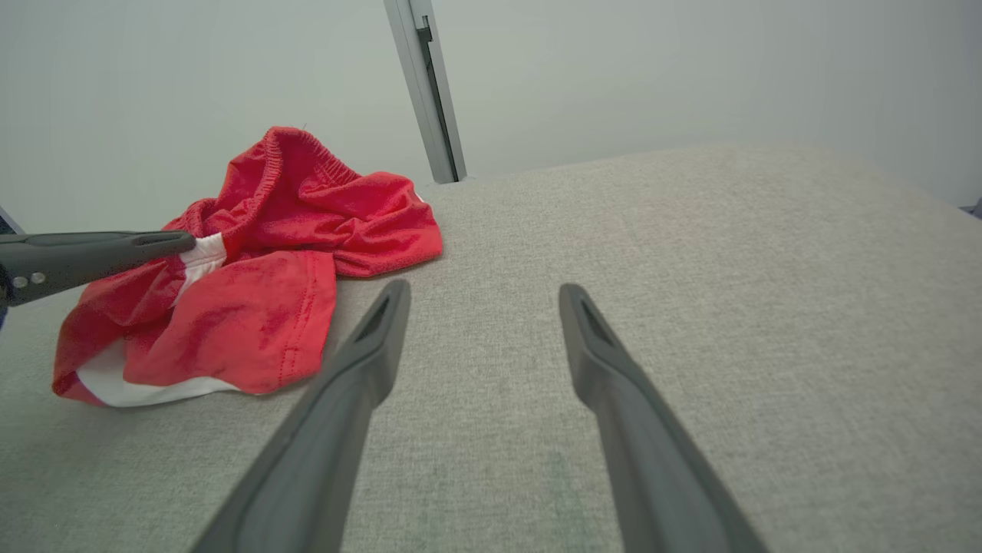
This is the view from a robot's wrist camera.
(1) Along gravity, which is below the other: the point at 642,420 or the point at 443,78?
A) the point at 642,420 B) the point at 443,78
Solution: B
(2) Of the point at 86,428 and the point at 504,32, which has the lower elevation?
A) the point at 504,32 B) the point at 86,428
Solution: B
